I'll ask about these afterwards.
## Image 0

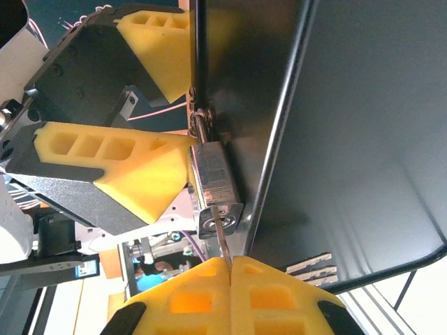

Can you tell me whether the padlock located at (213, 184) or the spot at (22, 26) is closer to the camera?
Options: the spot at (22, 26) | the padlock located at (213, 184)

the padlock located at (213, 184)

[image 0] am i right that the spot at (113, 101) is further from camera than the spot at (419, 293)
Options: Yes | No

No

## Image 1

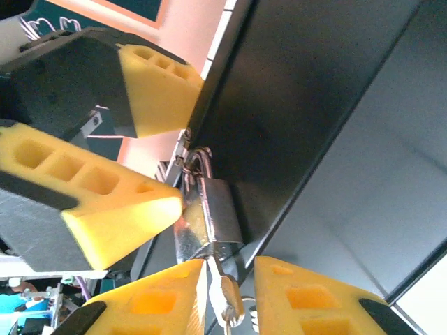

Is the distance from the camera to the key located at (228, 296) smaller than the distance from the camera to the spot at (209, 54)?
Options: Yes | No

Yes

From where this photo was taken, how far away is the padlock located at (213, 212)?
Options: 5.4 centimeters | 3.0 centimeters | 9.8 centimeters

9.8 centimeters

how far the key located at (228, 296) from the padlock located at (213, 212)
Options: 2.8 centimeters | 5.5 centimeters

2.8 centimeters

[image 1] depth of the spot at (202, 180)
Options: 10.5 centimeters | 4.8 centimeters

10.5 centimeters

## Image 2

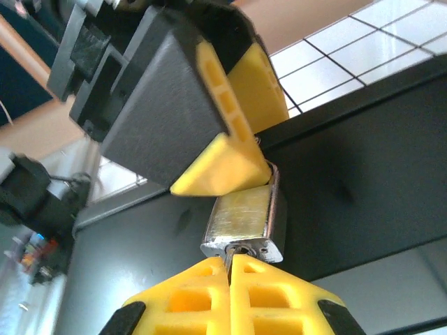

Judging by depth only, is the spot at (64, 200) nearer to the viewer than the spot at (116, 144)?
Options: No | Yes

No

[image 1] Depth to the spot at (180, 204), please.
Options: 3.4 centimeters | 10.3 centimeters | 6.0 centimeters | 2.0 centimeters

10.3 centimeters

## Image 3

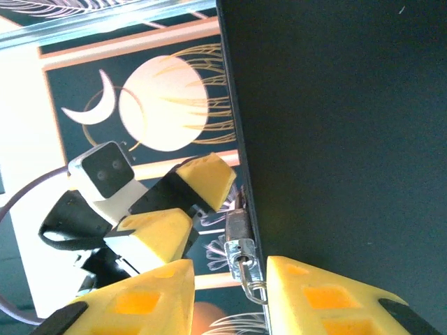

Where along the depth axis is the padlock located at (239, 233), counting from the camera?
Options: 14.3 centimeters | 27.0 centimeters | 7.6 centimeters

14.3 centimeters

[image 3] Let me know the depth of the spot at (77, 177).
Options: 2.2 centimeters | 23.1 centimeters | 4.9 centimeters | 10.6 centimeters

23.1 centimeters

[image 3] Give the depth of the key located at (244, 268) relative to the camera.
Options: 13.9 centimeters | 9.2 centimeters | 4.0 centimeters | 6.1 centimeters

13.9 centimeters

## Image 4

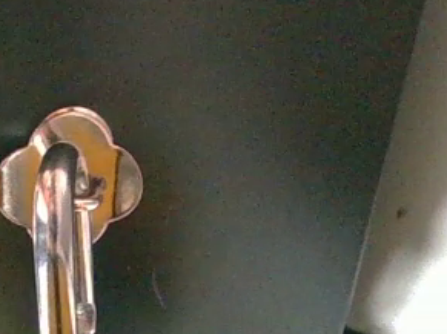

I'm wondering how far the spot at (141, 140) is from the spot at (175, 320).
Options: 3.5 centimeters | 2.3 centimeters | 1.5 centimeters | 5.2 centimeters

3.5 centimeters

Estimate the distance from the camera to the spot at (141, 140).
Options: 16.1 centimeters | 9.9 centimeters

9.9 centimeters

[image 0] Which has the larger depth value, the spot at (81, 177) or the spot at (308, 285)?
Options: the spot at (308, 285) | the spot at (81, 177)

the spot at (81, 177)

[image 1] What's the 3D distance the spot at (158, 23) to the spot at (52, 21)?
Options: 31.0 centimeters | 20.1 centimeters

20.1 centimeters

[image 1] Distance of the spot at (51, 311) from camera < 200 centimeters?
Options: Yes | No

No

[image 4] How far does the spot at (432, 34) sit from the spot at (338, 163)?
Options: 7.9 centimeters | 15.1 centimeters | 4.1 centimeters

4.1 centimeters

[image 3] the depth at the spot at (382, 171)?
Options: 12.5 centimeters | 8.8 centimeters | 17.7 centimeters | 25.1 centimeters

12.5 centimeters

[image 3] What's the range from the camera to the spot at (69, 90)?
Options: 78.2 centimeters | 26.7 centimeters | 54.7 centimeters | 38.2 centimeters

78.2 centimeters

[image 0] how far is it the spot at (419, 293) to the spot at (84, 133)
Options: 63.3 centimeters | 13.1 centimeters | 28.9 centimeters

28.9 centimeters

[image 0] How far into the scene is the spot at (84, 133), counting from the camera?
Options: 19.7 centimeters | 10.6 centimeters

10.6 centimeters

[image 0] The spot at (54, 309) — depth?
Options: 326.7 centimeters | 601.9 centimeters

326.7 centimeters

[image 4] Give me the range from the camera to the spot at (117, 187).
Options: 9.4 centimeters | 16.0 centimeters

9.4 centimeters

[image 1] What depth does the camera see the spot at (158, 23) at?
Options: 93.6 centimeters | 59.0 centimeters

59.0 centimeters

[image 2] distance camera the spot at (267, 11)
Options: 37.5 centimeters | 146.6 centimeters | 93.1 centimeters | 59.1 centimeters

59.1 centimeters

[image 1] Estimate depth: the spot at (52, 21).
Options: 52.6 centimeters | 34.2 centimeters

52.6 centimeters

